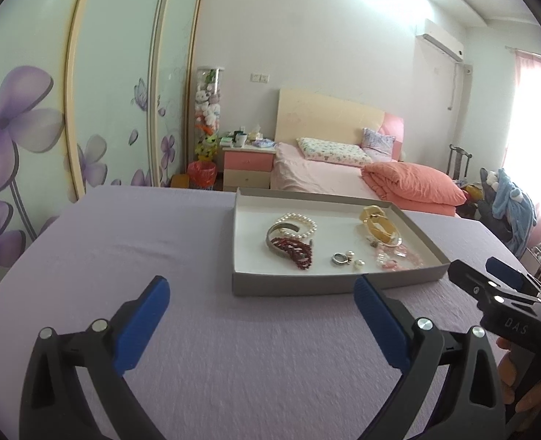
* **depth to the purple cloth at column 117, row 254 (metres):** 0.25
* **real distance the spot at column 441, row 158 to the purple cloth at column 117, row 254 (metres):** 3.56
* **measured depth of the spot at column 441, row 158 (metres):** 2.43
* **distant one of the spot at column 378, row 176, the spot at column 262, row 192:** spot at column 378, row 176
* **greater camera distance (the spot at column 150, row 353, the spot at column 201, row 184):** spot at column 201, row 184
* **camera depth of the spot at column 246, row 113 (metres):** 2.03
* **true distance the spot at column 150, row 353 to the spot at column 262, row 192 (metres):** 0.31
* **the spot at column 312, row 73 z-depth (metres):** 1.87
